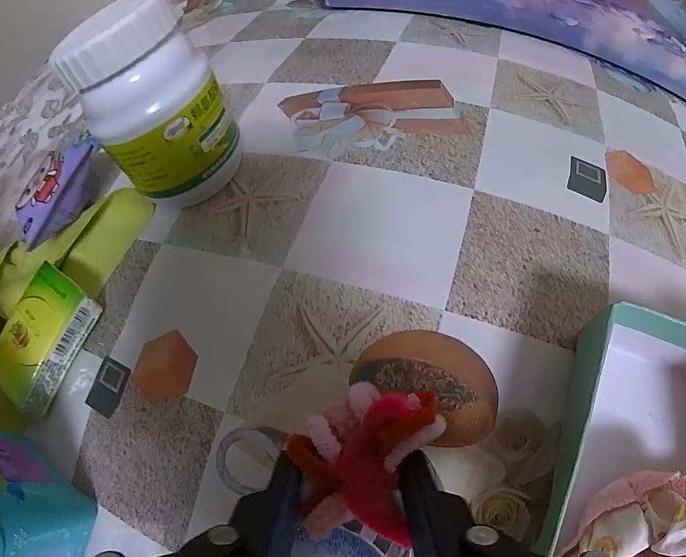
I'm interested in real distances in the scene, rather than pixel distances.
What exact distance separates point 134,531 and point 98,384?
68 mm

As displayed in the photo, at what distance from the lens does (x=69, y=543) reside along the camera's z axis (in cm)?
10.7

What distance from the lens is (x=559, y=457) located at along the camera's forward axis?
0.10 m

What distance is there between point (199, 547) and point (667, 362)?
0.17 metres

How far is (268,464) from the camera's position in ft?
0.41

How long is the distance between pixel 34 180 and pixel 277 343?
16.9 cm

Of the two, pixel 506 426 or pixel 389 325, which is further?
pixel 389 325

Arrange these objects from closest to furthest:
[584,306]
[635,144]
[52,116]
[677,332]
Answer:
[677,332] < [584,306] < [635,144] < [52,116]

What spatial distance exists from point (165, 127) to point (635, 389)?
208 mm

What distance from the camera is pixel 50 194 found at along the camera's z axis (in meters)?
0.16

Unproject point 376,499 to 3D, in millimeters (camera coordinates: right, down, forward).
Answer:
(10, 61, 97)

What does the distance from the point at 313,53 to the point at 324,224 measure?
15.0 cm

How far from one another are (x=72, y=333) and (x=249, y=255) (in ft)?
0.30

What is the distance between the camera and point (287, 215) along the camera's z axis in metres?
0.17

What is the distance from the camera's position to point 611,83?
0.660 feet

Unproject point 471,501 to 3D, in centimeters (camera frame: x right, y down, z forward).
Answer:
(4.4, 7.3, 11.1)

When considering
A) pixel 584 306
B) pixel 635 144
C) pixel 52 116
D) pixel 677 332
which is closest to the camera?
pixel 677 332

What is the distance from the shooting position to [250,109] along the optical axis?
0.22 metres

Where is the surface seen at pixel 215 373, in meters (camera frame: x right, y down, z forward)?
(-0.050, 0.036, 0.144)

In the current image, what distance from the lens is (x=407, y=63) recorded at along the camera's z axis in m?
0.22

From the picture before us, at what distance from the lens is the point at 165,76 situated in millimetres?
125

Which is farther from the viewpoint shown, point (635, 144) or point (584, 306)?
point (635, 144)

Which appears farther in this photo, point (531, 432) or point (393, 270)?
point (393, 270)
